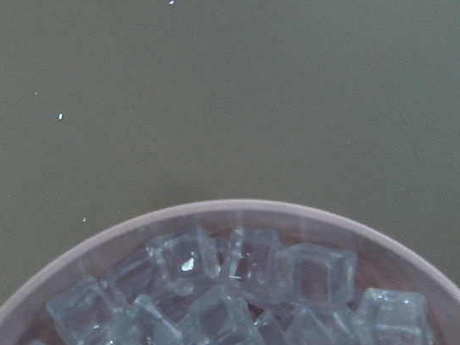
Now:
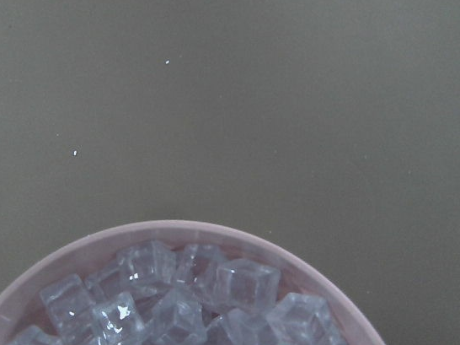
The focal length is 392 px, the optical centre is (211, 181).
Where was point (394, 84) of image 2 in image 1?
[436, 37]
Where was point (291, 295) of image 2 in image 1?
[373, 291]
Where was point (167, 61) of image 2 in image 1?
[172, 5]
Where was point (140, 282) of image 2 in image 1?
[175, 278]
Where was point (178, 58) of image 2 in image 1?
[185, 1]
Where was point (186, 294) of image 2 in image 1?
[235, 292]
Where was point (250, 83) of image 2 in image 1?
[274, 33]
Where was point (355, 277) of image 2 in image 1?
[399, 256]
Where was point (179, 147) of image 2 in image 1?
[192, 109]
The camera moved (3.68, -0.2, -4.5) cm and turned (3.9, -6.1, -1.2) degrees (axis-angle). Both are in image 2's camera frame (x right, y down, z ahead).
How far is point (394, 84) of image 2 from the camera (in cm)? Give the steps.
In image 1: (436, 37)
Lens distortion: small
With the camera's turn undone = (436, 37) rotated by (-3.9, 6.1, 1.2) degrees = (492, 63)
Parallax in x = 492 − 394 = 98 px
Pixels from centre = 492 − 211 = 281 px
Depth = (focal length × move right − pixels from centre × move ahead) ÷ parallax = (392 × 3.68 − 281 × (-4.5)) ÷ 98 = (1442.56 − (-1264.5)) ÷ 98 = 2707.06 ÷ 98 = 27.6 cm
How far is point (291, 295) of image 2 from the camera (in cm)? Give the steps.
In image 1: (373, 291)
Lens distortion: small
With the camera's turn undone = (373, 291) rotated by (-3.9, 6.1, 1.2) degrees = (426, 331)
Parallax in x = 426 − 291 = 135 px
Pixels from centre = 426 − 211 = 215 px
Depth = (focal length × move right − pixels from centre × move ahead) ÷ parallax = (392 × 3.68 − 215 × (-4.5)) ÷ 135 = (1442.56 − (-967.5)) ÷ 135 = 2410.06 ÷ 135 = 17.9 cm
